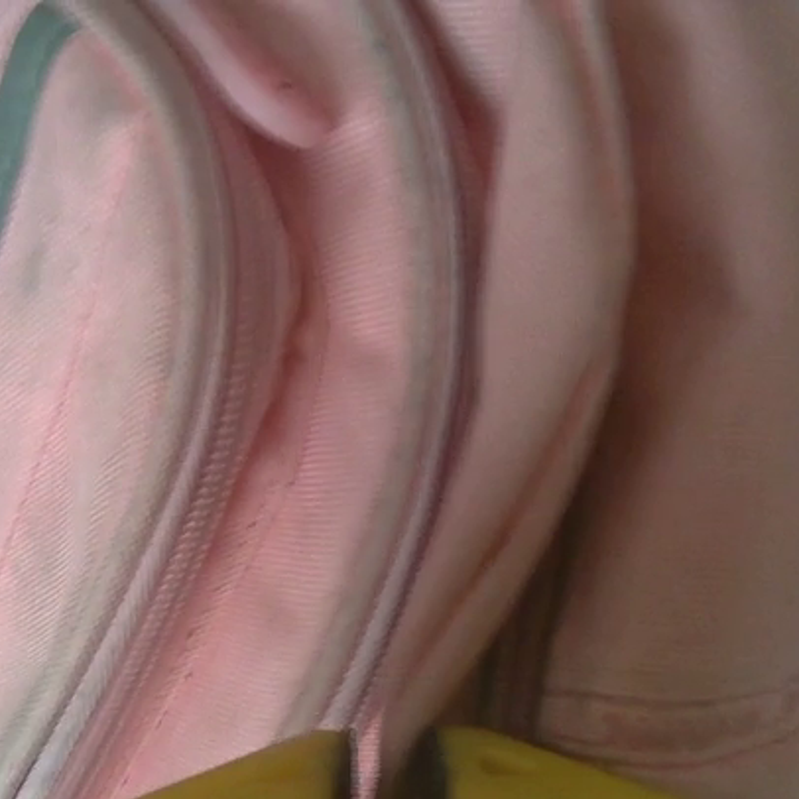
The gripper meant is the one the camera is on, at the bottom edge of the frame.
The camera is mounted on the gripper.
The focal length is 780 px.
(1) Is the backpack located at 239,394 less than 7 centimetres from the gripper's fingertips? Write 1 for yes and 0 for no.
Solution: 1
